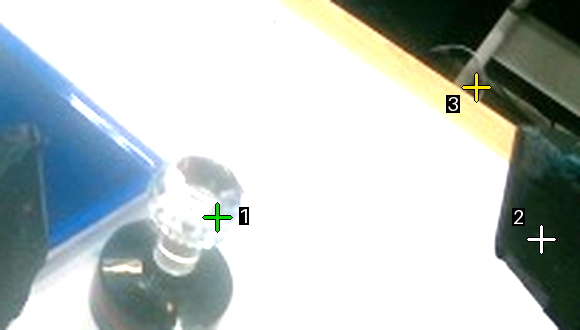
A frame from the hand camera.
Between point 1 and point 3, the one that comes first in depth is point 1.
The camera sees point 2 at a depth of 0.091 m.
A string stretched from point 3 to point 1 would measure 1.679 m.
